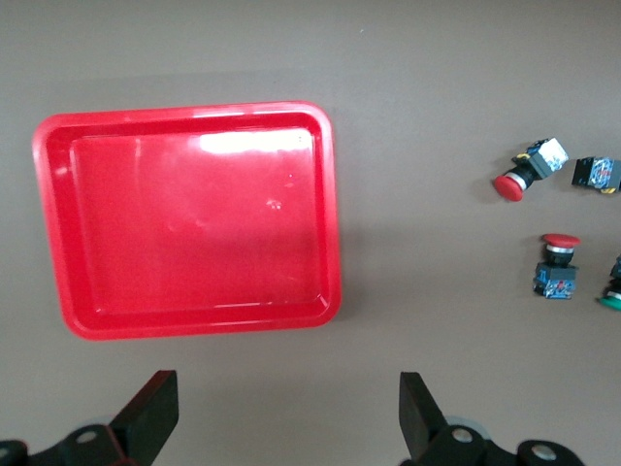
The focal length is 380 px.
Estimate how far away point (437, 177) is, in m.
0.46
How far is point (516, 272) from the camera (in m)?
0.48
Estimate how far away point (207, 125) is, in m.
0.43
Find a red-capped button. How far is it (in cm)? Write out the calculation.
Pixel: (507, 186)
Edge pixels: (495, 179), (522, 197)
Size in pixels = √((522 - 495)² + (197 - 179)²) = 32 px
Real size ≈ 3.7 cm
Distance from the camera = focal length × real size / size in pixels = 380 × 3.7 / 32 = 43.9 cm
